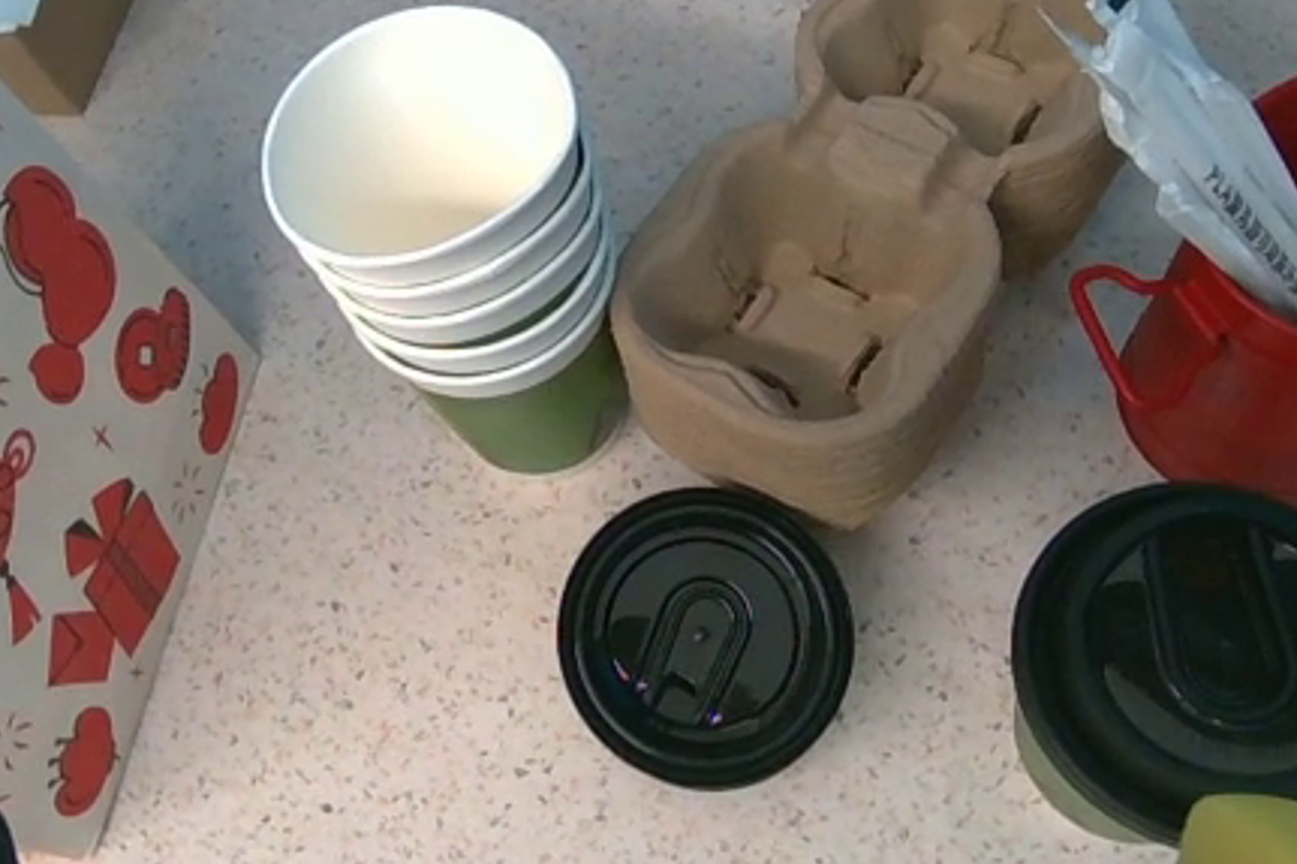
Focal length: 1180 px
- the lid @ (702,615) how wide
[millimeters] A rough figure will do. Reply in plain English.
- Roughly 89 mm.
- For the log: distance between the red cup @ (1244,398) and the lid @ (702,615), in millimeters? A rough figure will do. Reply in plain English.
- About 172 mm, straight-line.
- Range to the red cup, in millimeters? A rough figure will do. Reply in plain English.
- Depth: 341 mm.
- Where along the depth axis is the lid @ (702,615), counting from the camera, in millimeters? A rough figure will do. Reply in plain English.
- Around 374 mm.
